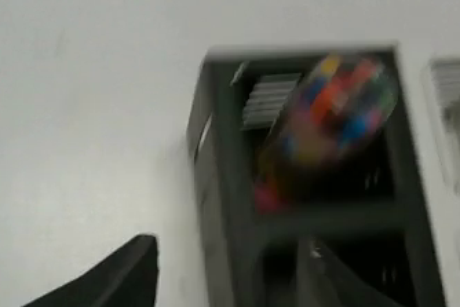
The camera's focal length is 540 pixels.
Q1. Question for the scene: gripper goes 46 mm ahead in its facing direction — is the black organizer at [229, 197] still beyond it? (Y/N)
A1. Y

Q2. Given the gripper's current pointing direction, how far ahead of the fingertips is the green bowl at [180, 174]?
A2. not found

